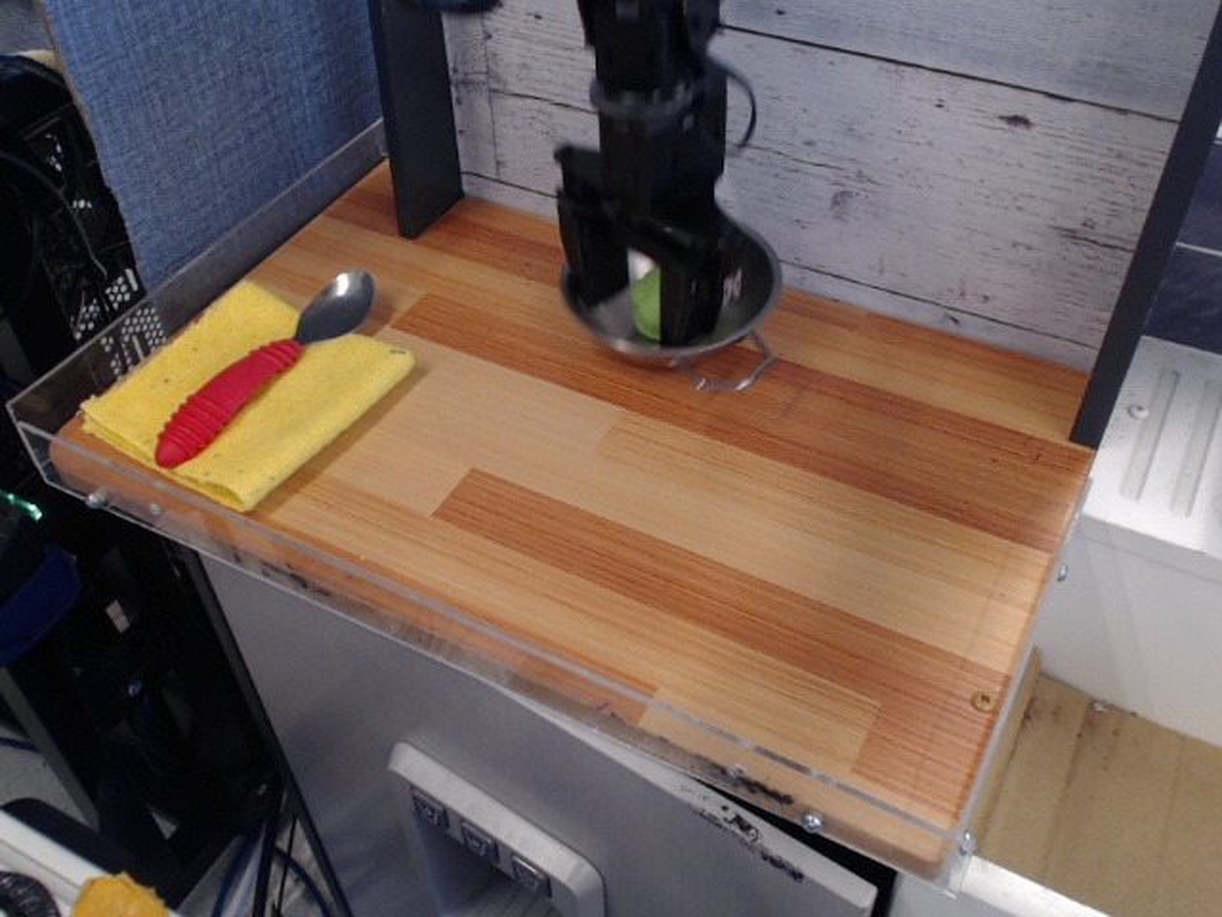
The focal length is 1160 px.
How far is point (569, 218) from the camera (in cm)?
49.8
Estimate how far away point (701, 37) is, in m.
0.427
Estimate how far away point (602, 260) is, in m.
0.520
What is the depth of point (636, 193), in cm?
46.0
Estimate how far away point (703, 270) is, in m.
0.463
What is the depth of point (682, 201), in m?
0.466
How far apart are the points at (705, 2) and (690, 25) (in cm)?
1.6
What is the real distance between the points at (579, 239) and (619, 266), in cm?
3.4
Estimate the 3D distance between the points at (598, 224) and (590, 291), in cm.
3.5
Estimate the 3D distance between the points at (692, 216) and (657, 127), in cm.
3.8
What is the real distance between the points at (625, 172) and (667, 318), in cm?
6.2
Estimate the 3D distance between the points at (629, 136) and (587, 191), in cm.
5.4
